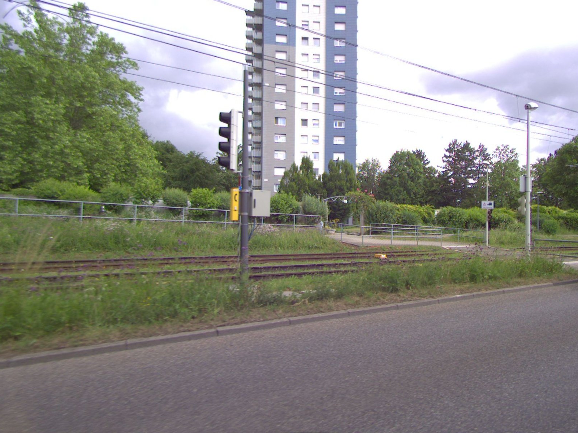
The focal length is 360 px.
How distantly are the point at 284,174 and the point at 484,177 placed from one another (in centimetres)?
4389

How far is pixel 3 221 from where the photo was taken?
43.9 ft

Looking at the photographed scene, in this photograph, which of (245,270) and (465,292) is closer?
(245,270)

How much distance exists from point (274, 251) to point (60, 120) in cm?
2686

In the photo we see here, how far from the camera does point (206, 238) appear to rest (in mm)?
15380

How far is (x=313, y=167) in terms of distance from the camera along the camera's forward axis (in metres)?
52.9

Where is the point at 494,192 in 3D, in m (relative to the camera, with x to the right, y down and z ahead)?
(40.52, -4.45, 67.36)

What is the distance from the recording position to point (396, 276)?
6.65 metres

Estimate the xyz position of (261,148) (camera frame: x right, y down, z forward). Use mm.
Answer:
(-4618, -11135, 61109)

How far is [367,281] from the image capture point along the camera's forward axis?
21.5 feet

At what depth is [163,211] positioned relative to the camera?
19997 mm

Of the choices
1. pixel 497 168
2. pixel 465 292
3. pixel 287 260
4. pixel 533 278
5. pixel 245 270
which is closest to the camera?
pixel 245 270

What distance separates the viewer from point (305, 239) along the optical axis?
56.2 feet

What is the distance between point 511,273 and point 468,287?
2.34 meters

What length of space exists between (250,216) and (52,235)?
950 cm

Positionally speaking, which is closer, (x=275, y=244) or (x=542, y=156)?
(x=275, y=244)

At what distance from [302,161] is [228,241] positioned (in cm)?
3861

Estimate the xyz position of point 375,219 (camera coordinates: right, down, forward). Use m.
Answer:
(6.68, 0.23, 27.12)

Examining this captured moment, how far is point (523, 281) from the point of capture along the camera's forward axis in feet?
25.6

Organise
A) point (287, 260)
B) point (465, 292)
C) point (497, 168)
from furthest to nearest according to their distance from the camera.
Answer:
1. point (497, 168)
2. point (287, 260)
3. point (465, 292)

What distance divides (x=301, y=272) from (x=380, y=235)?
1389 centimetres

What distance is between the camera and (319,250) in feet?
50.0

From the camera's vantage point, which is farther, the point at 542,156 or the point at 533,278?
the point at 542,156
